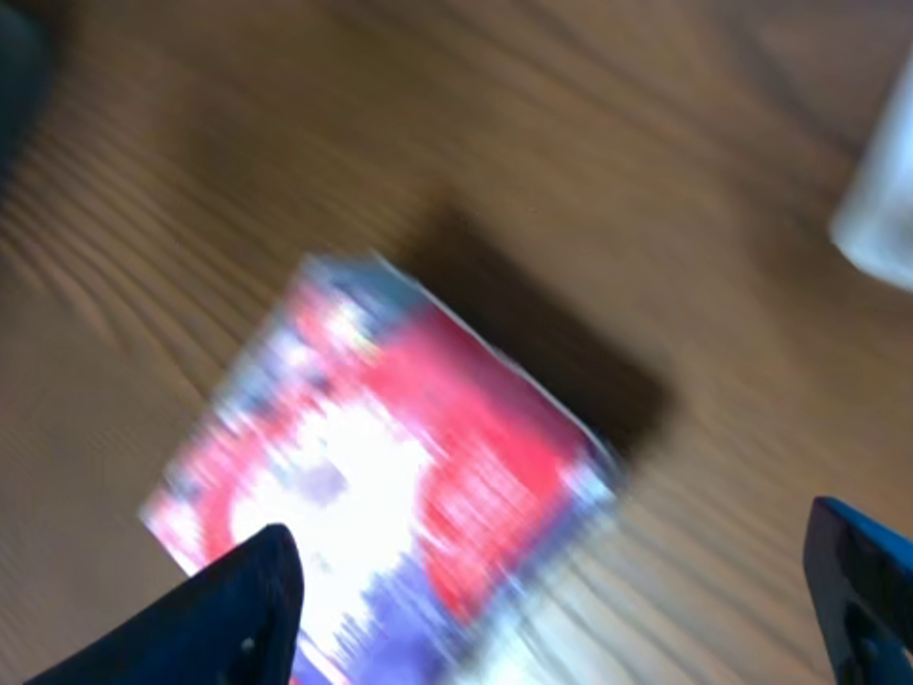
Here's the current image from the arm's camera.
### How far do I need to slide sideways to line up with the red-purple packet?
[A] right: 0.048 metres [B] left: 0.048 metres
B

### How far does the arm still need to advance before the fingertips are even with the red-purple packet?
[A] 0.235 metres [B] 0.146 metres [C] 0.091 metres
C

